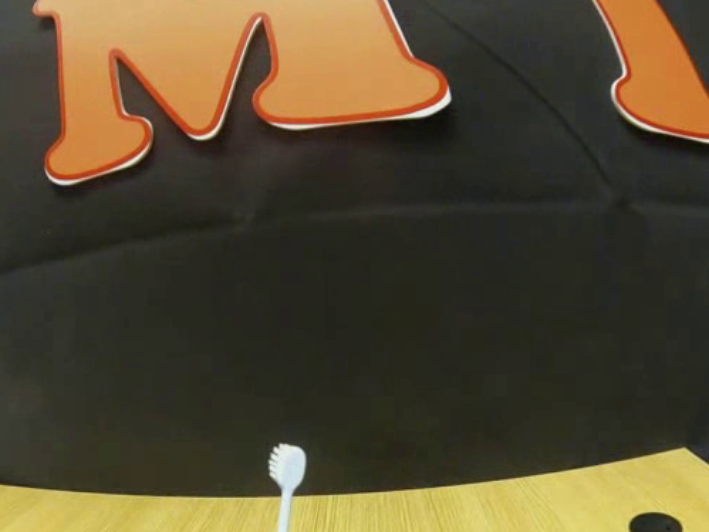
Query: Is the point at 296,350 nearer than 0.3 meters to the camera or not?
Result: nope
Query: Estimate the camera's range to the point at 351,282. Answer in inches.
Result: around 15.4 inches
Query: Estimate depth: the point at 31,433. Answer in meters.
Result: around 0.434 meters
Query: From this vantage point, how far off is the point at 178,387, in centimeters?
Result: around 41.8 centimeters
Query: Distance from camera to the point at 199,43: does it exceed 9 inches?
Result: yep
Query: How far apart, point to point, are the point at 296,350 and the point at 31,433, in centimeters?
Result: around 37.9 centimeters
